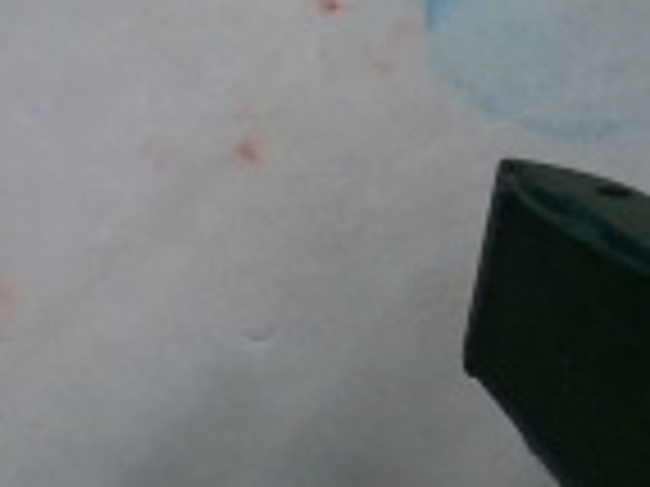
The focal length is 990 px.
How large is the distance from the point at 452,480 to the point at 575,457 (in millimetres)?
31

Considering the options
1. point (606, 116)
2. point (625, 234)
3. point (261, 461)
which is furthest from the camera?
point (606, 116)

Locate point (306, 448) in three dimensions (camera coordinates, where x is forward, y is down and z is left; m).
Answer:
(0.122, 0.025, 0.002)

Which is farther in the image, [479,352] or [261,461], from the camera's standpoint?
[261,461]

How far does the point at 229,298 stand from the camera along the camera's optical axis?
0.13 metres

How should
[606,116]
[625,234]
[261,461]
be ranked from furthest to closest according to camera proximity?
1. [606,116]
2. [261,461]
3. [625,234]

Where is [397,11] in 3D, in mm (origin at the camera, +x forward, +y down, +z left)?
(156, -34, -10)

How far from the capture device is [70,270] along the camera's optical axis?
138mm

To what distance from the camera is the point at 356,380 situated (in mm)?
126

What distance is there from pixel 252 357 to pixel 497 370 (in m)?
0.04

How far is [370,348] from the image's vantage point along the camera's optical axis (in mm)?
128

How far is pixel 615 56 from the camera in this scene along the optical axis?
0.15 metres

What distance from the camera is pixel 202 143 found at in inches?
5.78

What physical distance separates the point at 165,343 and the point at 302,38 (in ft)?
0.18

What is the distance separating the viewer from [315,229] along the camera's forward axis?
5.42 inches

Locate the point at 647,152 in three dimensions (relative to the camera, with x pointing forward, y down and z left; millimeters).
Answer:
(140, -11, -39)

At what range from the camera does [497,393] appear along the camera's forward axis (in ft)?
0.32

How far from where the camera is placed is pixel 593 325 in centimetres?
8.6

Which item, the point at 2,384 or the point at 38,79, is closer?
the point at 2,384

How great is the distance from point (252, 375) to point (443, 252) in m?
0.03

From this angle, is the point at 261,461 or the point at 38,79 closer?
the point at 261,461

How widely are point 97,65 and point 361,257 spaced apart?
0.182ft
